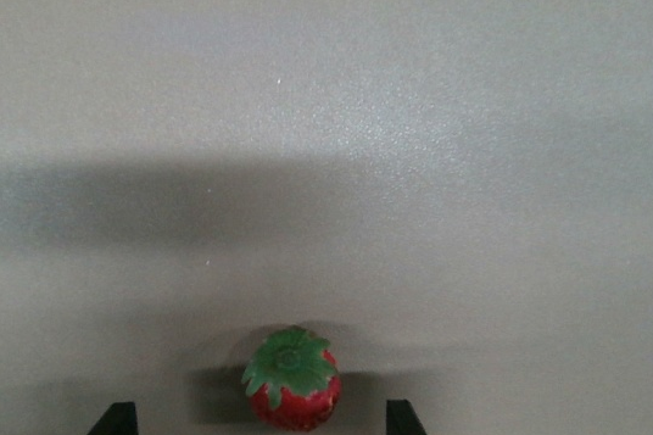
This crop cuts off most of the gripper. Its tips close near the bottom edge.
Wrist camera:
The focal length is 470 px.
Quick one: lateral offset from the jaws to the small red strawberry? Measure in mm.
10 mm to the right

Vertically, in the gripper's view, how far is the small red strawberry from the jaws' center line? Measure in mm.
21 mm up

